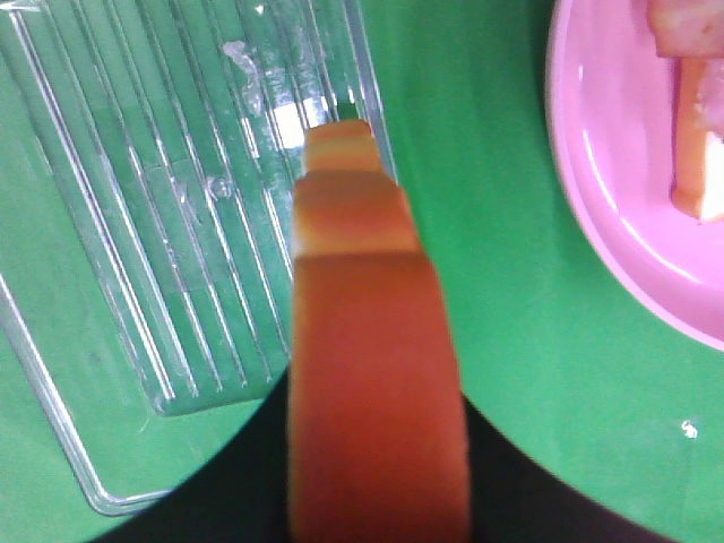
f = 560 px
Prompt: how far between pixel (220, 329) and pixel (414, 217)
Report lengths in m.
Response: 0.094 m

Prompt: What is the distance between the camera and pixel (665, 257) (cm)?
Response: 21.0 cm

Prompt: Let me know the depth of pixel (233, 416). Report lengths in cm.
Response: 24.8 cm

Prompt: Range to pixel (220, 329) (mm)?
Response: 234 mm

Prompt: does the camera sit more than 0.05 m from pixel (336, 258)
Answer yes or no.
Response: Yes

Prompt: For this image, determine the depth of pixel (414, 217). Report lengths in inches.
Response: 8.6 in

